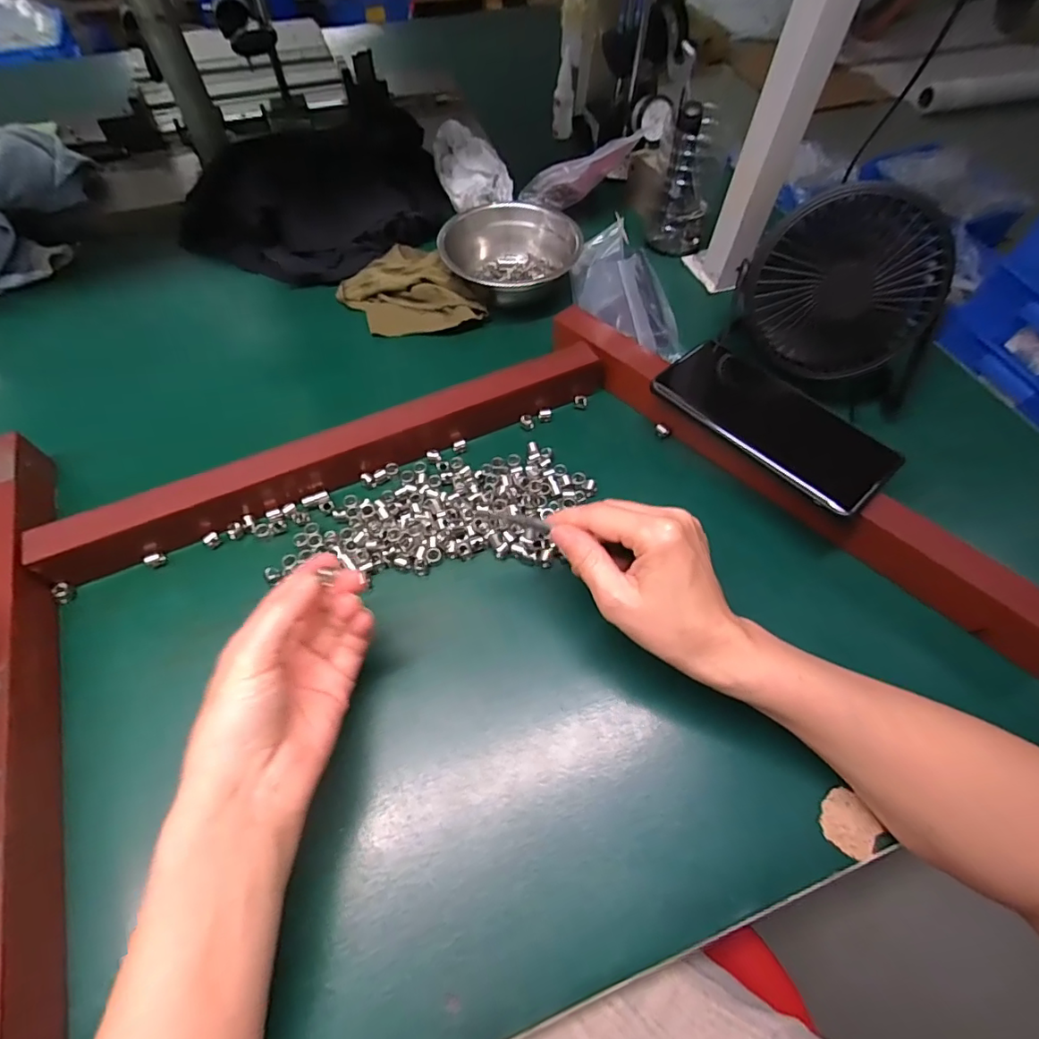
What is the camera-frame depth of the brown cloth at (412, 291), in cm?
49.1
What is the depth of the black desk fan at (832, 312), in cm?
38.3
